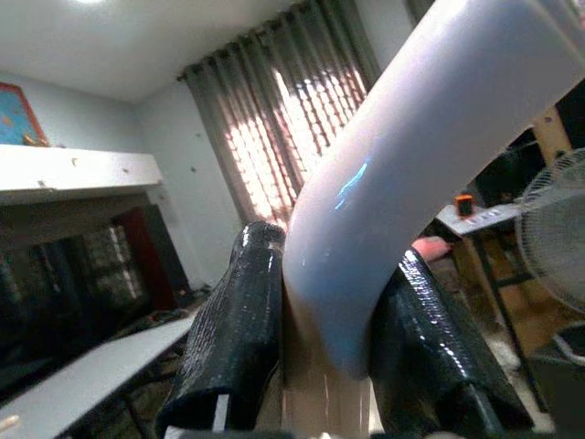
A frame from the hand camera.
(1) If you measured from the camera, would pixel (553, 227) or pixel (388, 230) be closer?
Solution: pixel (388, 230)
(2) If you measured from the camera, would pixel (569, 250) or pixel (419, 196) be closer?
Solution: pixel (419, 196)
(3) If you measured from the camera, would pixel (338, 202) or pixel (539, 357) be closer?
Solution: pixel (338, 202)
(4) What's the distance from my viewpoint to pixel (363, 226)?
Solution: 6.2 centimetres
